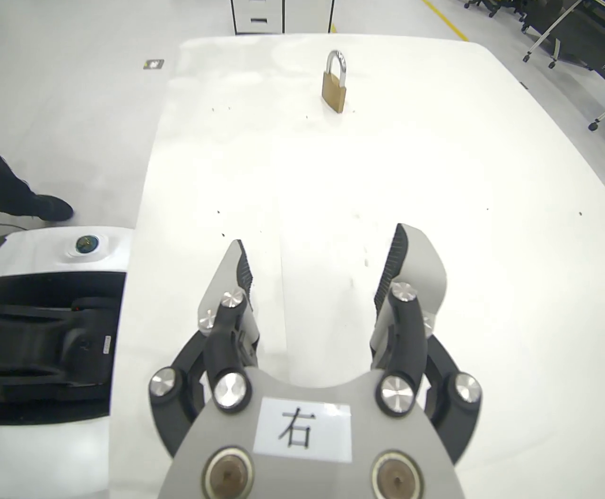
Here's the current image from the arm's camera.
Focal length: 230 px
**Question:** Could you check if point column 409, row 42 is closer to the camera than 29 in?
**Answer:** Yes

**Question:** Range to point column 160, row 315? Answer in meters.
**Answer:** Roughly 0.182 m

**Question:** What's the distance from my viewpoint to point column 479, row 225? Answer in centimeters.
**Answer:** Roughly 22.8 cm

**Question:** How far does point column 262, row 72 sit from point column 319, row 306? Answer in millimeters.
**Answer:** Roughly 358 mm

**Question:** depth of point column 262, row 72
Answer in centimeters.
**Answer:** Roughly 34.3 cm

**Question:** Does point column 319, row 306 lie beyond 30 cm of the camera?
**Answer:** No

